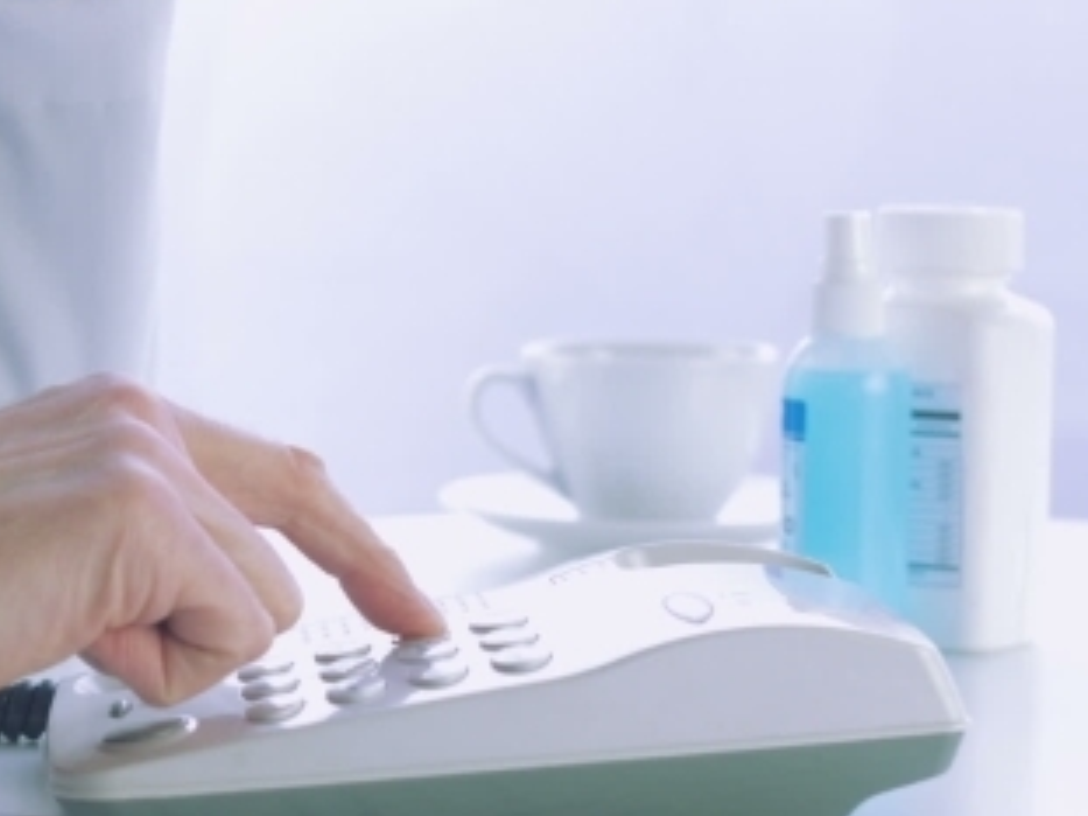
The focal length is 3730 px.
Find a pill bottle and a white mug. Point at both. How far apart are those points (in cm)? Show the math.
Pill bottle: pixel (970, 418), depth ≈ 117.5 cm
White mug: pixel (638, 422), depth ≈ 135.3 cm
Difference across the image ≈ 8.0 cm
Depth difference = 135.3 − 117.5 = 17.8 cm
Straight-line distance = √(difference across the image² + depth difference²) = √(8.0² + 17.8²) = 19.5 cm
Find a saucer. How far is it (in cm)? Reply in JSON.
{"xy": [603, 534], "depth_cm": 133.9}
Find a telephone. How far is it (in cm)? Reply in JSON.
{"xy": [537, 719], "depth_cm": 94.1}
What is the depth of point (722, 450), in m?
1.362
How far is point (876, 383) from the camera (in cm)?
118.8
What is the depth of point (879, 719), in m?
0.937
